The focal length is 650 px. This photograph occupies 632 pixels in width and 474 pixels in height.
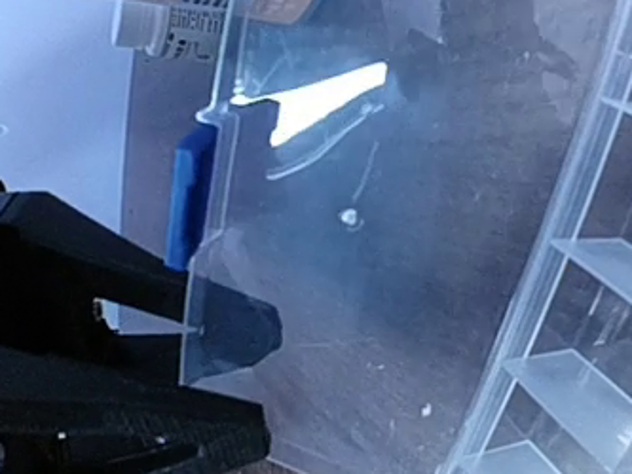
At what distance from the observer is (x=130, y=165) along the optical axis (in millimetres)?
562

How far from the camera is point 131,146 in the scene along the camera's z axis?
56.5 cm

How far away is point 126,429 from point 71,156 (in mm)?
577

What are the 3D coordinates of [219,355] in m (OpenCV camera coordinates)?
(-0.023, 0.028, 0.153)

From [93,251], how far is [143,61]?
1.369 feet

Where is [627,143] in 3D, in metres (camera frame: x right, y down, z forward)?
(0.054, -0.016, 0.103)

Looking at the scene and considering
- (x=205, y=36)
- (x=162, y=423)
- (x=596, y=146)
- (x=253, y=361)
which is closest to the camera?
(x=596, y=146)

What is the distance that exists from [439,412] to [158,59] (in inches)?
16.04

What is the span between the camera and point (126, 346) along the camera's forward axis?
7.32 inches

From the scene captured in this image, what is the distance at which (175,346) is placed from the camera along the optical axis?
0.18 meters

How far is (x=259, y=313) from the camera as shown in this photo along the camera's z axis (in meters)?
0.15

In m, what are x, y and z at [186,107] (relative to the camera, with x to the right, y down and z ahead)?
(-0.081, -0.079, 0.388)

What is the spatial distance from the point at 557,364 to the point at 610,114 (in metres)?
0.05

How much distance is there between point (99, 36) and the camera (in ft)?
2.10

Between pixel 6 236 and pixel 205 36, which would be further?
pixel 205 36

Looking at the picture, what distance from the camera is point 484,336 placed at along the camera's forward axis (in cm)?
13.9

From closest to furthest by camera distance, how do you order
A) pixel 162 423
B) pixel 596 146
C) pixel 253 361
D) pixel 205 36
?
pixel 596 146 < pixel 162 423 < pixel 253 361 < pixel 205 36

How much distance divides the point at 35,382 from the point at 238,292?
5.1 centimetres

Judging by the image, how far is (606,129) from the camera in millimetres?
100

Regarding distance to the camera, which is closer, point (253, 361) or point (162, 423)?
point (162, 423)

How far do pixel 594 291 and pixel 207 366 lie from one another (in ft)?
0.30

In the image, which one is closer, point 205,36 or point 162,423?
point 162,423

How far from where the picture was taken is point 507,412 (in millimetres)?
128
